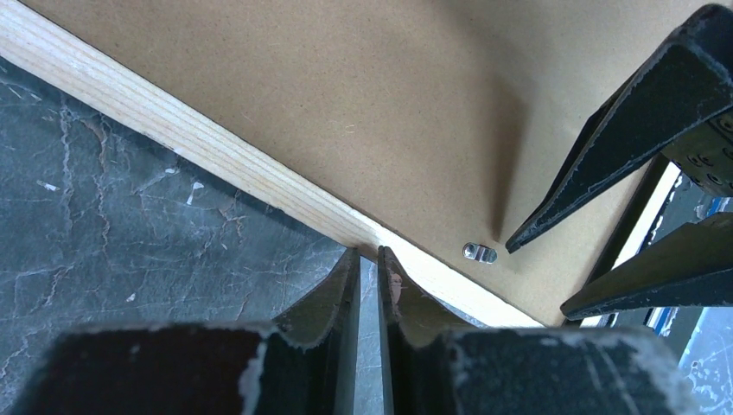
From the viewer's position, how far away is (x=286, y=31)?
130 millimetres

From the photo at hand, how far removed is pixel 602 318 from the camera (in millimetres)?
266

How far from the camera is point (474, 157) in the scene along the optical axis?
0.573 ft

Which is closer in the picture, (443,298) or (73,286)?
(73,286)

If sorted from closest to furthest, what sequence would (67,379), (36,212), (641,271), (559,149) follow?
(67,379) < (36,212) < (641,271) < (559,149)

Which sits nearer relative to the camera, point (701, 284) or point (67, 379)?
point (67, 379)

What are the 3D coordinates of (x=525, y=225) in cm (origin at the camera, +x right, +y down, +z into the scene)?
(6.9, 0.8, 16.8)

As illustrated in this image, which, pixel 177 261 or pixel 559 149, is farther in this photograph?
pixel 559 149

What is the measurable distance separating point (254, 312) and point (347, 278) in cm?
7.0

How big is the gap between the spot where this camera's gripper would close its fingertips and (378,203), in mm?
23

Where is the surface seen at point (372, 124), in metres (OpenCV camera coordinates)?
(0.000, -0.033, 0.150)

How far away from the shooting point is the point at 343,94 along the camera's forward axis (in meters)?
0.14

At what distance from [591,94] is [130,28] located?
21.0 cm

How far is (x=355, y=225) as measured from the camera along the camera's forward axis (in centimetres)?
14.6

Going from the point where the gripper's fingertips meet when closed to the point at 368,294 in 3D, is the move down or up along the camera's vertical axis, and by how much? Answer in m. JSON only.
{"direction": "down", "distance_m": 0.022}

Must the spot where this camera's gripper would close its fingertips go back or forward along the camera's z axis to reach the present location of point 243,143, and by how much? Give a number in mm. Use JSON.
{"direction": "back", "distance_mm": 25}

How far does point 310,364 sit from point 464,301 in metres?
0.15

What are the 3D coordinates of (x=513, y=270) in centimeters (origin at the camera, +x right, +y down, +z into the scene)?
(7.6, 3.3, 20.1)

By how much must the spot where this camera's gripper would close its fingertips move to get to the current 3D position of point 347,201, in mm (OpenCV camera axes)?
(-9, -21, 3)

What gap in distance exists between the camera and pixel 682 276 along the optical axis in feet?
0.42

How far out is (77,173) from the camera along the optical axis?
0.397 feet

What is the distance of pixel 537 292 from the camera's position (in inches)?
8.38

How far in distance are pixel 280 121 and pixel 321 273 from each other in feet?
0.23

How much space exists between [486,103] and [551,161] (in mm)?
54

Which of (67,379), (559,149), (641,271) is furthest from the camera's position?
(559,149)

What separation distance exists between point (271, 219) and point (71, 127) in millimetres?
71

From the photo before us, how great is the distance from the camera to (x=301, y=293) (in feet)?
0.54
